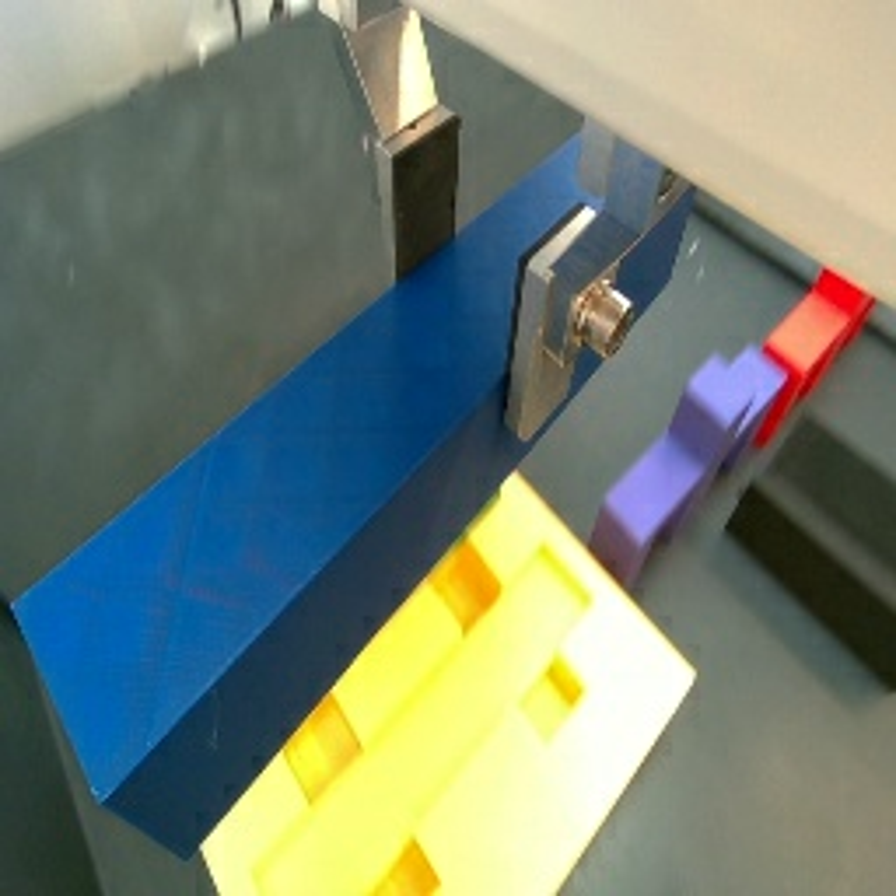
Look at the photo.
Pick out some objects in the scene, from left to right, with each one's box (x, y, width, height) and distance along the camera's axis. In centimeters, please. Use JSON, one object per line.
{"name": "yellow plastic board", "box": [203, 476, 490, 420], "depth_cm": 28.9}
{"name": "purple plastic block", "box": [592, 357, 160, 231], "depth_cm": 33.1}
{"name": "purple plastic block", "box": [721, 346, 67, 123], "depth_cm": 36.9}
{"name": "black rectangular block", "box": [728, 420, 168, 270], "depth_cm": 38.5}
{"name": "red plastic block", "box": [756, 290, 98, 158], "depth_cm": 38.0}
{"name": "red plastic block", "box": [816, 270, 59, 73], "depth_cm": 39.8}

